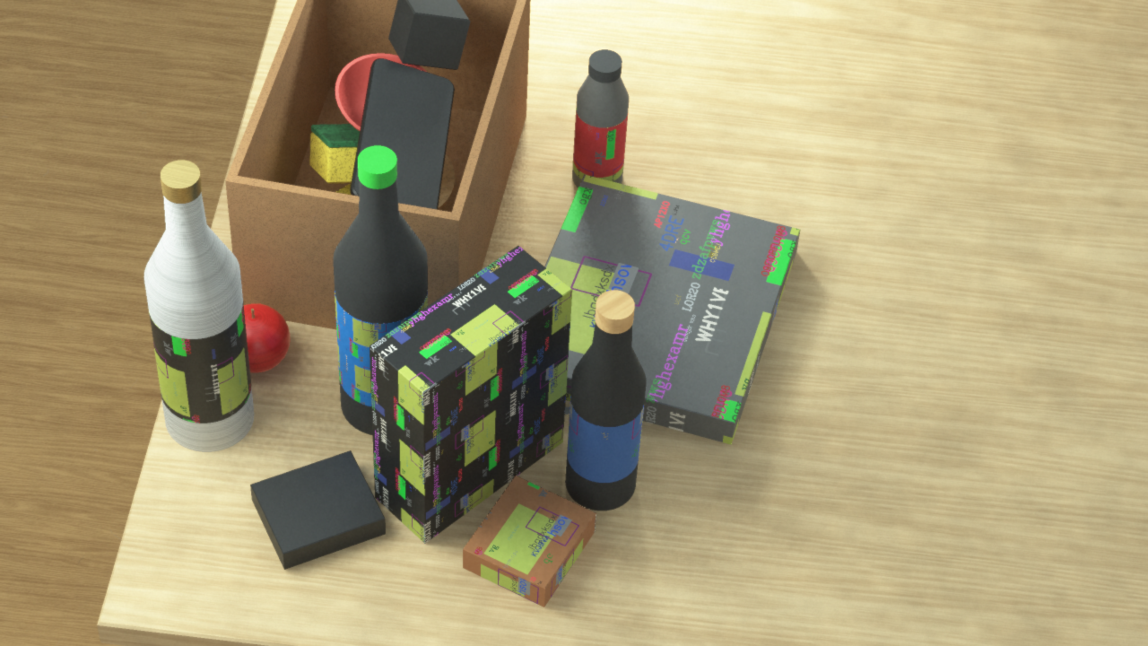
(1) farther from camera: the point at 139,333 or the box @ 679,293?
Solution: point at 139,333
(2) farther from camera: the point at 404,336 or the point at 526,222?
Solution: point at 526,222
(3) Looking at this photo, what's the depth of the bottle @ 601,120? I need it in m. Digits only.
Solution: 2.17
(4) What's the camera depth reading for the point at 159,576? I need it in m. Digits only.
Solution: 1.96
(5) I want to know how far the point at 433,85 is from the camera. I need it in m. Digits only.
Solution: 2.13
